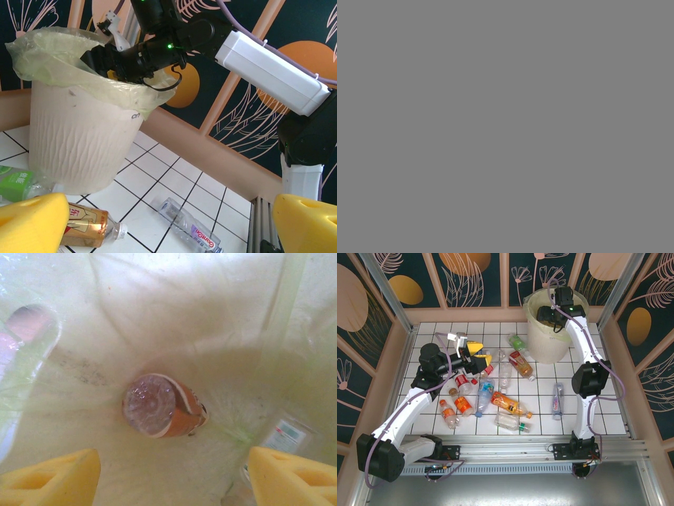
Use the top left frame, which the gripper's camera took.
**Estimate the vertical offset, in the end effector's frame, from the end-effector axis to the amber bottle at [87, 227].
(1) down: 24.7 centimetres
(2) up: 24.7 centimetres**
(1) down: 24.7 centimetres

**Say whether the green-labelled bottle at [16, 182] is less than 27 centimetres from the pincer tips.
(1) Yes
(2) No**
(2) No

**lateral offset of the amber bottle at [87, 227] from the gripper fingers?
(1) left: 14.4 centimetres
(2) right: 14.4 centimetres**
(1) left: 14.4 centimetres

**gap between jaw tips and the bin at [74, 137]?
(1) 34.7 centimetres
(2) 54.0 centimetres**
(1) 34.7 centimetres

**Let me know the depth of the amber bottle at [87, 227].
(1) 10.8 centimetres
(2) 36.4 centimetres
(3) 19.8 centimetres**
(2) 36.4 centimetres

